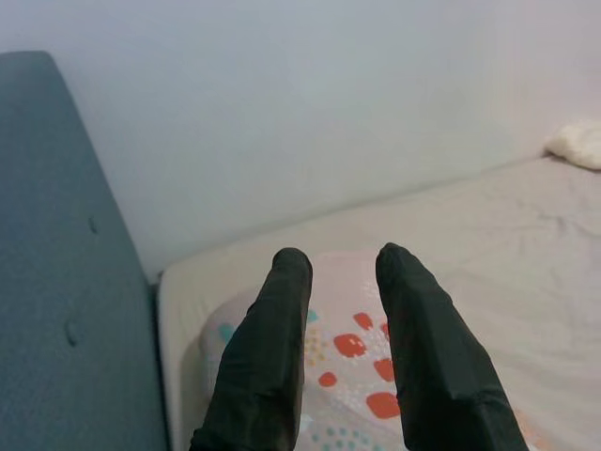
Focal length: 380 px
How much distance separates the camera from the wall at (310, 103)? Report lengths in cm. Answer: Around 80.4 cm.
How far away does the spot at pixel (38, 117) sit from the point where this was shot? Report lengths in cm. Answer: Around 43.7 cm.
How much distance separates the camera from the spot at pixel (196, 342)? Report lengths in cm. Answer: Around 64.3 cm.
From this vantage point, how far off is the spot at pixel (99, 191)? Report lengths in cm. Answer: Around 61.5 cm.
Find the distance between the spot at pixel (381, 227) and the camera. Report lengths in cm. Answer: Around 87.1 cm.
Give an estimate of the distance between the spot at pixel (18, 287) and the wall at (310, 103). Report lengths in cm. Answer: Around 64.6 cm.
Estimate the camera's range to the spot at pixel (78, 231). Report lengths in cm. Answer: Around 44.7 cm.
